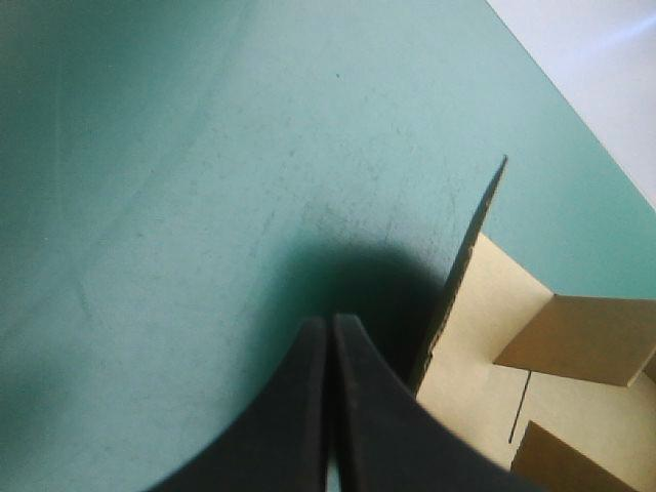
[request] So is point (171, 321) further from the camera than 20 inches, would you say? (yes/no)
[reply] No.
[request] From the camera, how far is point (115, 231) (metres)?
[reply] About 0.247 metres.
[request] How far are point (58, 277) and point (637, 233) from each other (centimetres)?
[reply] About 65.2 centimetres.
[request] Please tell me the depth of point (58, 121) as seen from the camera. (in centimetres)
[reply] About 24.3 centimetres.
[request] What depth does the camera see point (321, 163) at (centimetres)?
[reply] About 34.1 centimetres.
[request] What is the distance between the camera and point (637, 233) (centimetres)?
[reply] About 63.7 centimetres.
